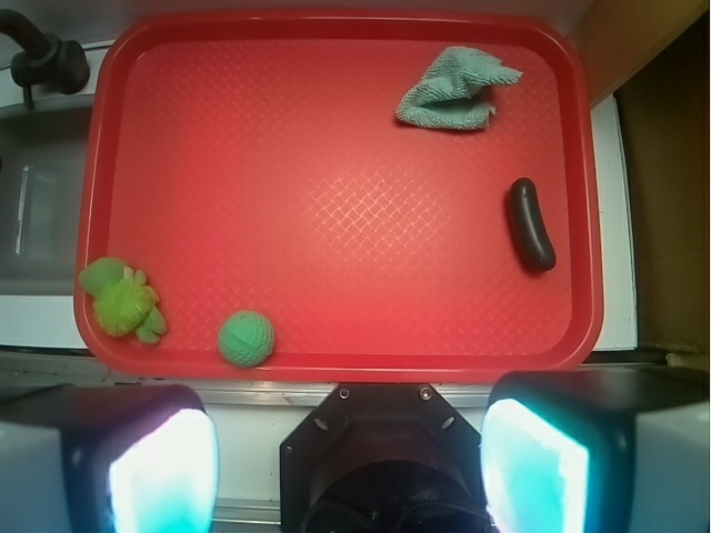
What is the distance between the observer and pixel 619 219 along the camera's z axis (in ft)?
1.031

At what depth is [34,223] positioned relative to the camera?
33.2 centimetres

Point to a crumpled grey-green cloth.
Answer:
[454,94]

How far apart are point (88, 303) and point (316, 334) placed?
191 mm

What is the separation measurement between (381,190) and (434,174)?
0.158 feet

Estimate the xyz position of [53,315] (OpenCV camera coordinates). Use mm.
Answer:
(-263, 41, 323)

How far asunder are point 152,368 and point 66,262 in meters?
0.142

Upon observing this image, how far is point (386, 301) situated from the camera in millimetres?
302

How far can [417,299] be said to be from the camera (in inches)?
11.89

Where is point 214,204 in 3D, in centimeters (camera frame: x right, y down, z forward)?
(-10.4, -5.7, 31.0)

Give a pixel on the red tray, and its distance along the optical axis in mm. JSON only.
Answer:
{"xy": [334, 132], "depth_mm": 316}

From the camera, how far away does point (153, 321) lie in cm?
29.1

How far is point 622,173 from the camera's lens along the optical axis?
31.7cm

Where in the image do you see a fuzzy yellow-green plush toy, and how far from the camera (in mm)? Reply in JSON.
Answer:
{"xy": [121, 299], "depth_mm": 282}

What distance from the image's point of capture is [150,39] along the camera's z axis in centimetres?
32.2

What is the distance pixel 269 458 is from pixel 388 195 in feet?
0.798

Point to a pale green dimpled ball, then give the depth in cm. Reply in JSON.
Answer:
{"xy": [246, 339], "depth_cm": 27.4}

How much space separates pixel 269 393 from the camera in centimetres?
30.6

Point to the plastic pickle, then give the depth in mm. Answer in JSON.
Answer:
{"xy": [530, 223], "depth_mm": 289}
